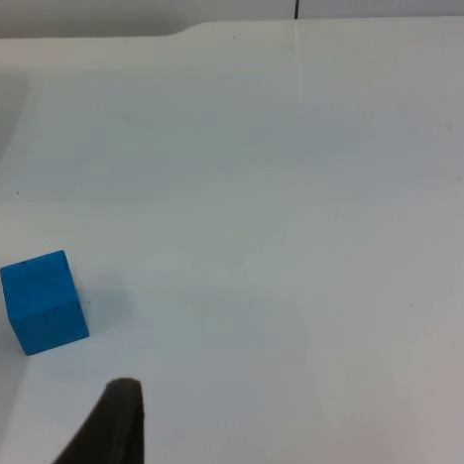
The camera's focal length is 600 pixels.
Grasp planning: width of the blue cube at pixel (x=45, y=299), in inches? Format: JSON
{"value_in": 1.9}
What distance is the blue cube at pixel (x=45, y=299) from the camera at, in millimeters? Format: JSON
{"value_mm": 418}
